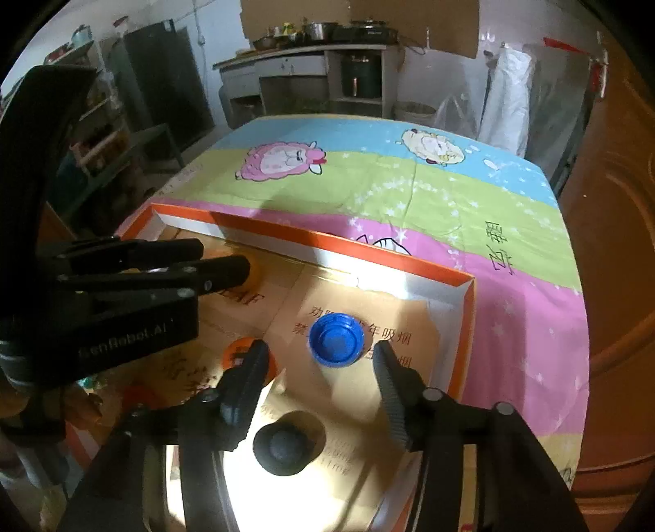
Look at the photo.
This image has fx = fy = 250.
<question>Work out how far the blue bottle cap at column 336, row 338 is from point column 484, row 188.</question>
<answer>~232 mm</answer>
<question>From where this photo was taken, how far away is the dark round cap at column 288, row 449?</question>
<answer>~100 mm</answer>
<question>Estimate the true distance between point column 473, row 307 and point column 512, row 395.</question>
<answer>~70 mm</answer>
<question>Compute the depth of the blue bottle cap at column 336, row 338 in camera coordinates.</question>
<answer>~141 mm</answer>
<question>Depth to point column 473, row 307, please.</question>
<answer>~114 mm</answer>
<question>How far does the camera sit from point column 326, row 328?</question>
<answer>~142 mm</answer>
